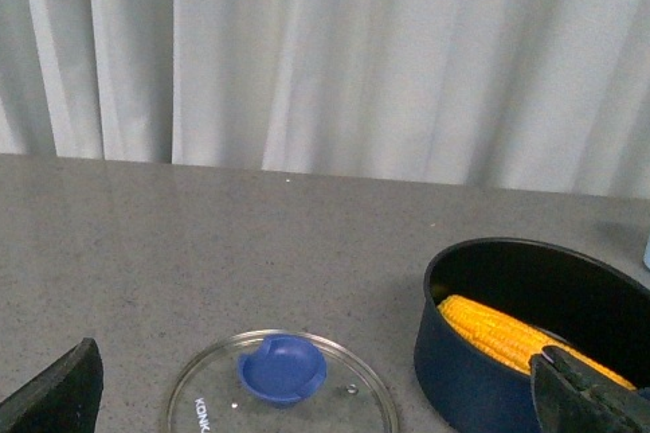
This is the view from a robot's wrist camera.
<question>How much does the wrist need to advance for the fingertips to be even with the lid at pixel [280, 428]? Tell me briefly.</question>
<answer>About 18.9 centimetres, forward only.</answer>
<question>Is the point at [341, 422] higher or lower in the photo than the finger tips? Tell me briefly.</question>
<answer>In the photo, the point at [341, 422] appears lower than the finger tips.</answer>
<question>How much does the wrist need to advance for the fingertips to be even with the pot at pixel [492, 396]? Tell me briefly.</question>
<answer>About 17.2 centimetres, forward only.</answer>
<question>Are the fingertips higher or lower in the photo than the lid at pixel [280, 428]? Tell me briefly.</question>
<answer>The fingertips are higher in the photo.</answer>
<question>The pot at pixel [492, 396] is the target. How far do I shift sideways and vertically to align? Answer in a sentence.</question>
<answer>The offset is 13.9 centimetres to the right and 18.4 centimetres down.</answer>
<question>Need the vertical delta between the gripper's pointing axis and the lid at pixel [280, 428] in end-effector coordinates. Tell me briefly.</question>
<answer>Jog 23.2 centimetres down.</answer>
